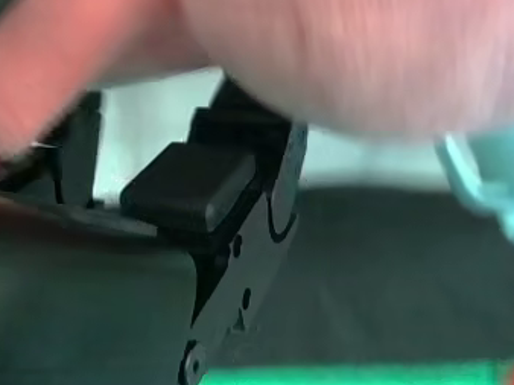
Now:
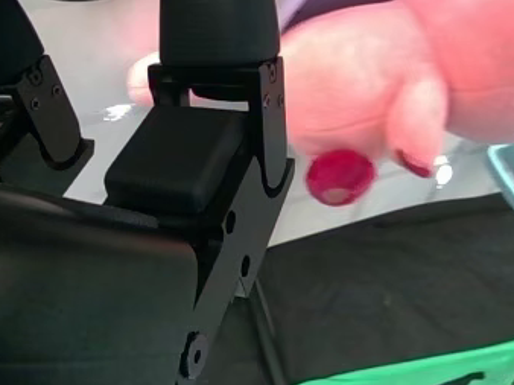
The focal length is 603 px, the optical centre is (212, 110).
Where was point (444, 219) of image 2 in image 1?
[417, 219]
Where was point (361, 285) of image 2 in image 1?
[297, 274]
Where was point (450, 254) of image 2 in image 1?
[414, 260]
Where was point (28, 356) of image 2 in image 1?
on the gripper
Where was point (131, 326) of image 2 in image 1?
on the gripper
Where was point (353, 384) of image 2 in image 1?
out of view
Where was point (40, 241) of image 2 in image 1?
on the gripper
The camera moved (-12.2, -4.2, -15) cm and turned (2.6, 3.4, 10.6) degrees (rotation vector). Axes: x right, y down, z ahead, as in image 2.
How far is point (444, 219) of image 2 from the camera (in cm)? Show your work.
Same point in image 1: (417, 219)
Lens distortion: small
With the camera's turn undone = (417, 219) rotated by (-2.6, -3.4, -10.6) degrees = (398, 209)
Disparity in x = 398 - 444 = -46 px
Pixels from centre = 398 - 212 = 186 px
Depth = (focal length * move right - pixels from centre * move ahead) / disparity = (603 * (-12.2) - 186 * (-15)) / (-46) = (-7356.6 - (-2790)) / (-46) = -4566.6 / (-46) = 99.3 cm
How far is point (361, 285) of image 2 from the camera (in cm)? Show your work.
Same point in image 1: (297, 274)
Lens distortion: small
With the camera's turn undone = (297, 274) rotated by (-2.6, -3.4, -10.6) degrees = (293, 287)
Disparity in x = 293 - 361 = -68 px
Pixels from centre = 293 - 212 = 81 px
Depth = (focal length * move right - pixels from centre * move ahead) / disparity = (603 * (-12.2) - 81 * (-15)) / (-68) = (-7356.6 - (-1215)) / (-68) = -6141.6 / (-68) = 90.3 cm
